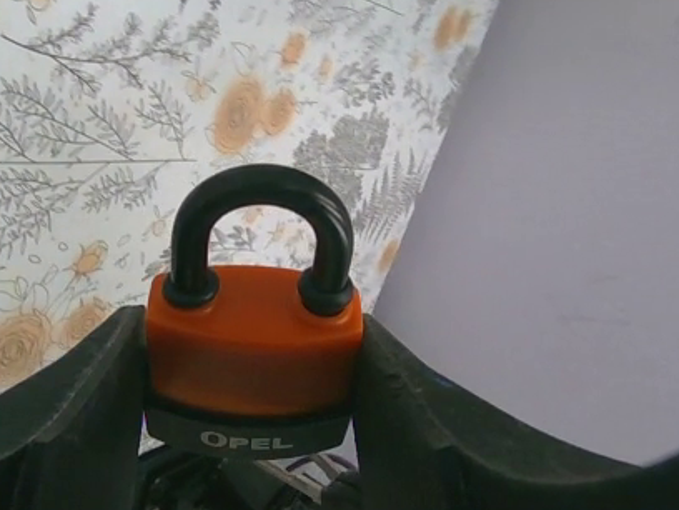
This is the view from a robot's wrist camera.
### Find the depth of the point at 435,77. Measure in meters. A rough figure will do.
0.60 m.

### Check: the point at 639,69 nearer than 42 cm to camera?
No.

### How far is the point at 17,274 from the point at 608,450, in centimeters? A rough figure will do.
62 cm.

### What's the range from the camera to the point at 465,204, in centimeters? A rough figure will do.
72 cm.

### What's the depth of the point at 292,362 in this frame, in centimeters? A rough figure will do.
13 cm.

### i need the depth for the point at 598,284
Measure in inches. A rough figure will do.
27 in.

